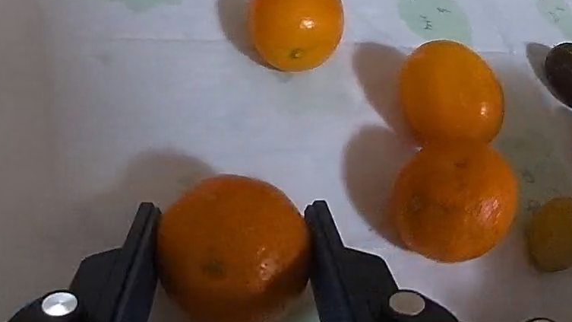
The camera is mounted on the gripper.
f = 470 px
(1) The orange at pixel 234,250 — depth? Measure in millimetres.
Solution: 98 millimetres, roughly.
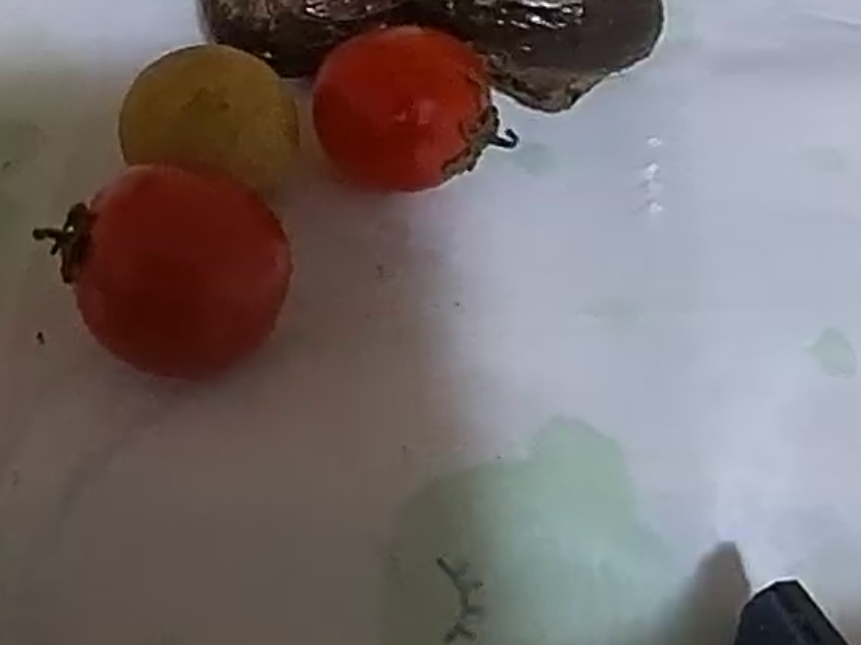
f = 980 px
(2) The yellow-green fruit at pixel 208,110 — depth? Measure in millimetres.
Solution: 140 millimetres, roughly.
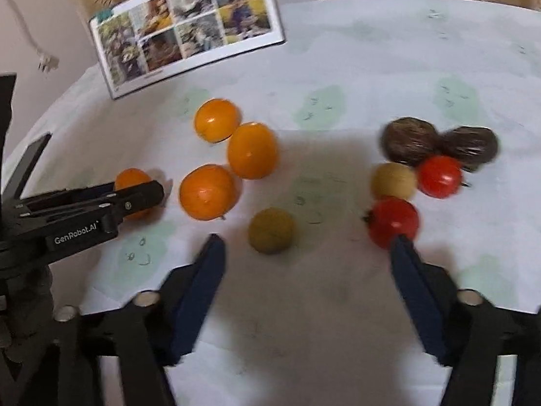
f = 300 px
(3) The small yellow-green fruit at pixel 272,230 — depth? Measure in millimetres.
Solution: 160 millimetres, roughly.
